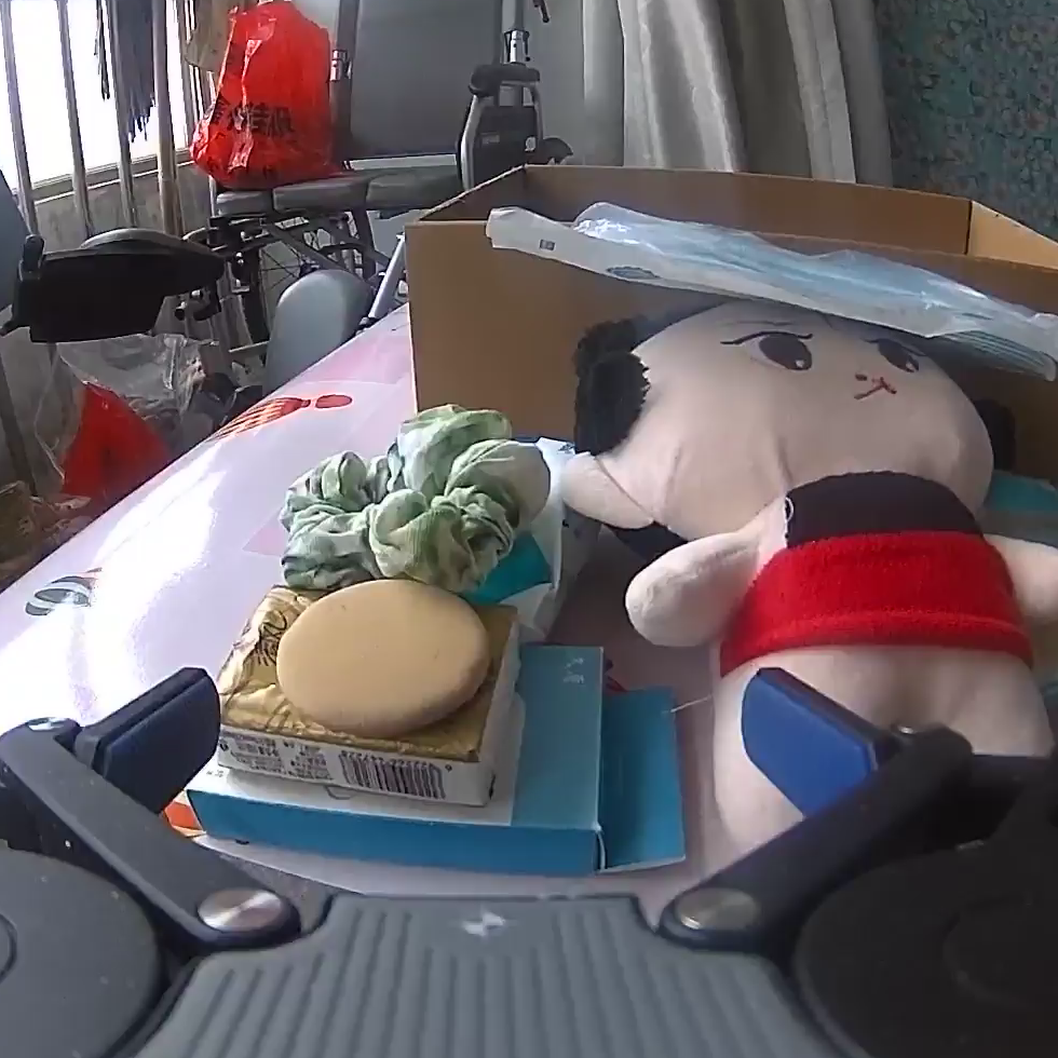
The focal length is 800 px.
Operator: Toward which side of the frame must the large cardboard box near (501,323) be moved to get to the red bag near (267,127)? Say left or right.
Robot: left
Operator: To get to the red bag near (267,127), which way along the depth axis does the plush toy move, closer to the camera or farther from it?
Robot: farther
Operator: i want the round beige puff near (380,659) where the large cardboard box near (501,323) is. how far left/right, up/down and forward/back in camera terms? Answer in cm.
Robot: 3.3 cm to the right / 11.6 cm up / 18.8 cm forward
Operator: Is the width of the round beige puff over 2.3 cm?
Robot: yes
